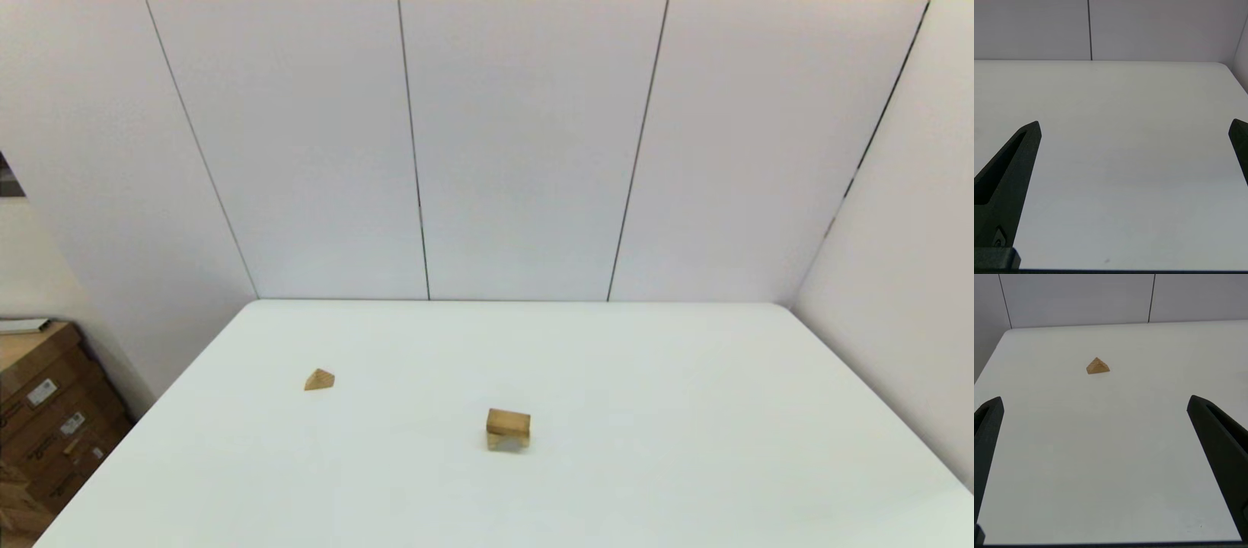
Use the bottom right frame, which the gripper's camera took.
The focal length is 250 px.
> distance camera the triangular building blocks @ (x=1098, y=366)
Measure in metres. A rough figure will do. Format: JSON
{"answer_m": 0.53}
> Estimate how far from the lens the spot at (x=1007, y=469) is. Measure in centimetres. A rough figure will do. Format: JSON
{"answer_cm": 33}
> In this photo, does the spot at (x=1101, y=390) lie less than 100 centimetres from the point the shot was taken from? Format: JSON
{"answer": true}
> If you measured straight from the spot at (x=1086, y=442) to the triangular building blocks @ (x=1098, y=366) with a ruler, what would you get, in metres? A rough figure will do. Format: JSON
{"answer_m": 0.21}
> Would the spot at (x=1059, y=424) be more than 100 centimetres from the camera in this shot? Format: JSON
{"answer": false}
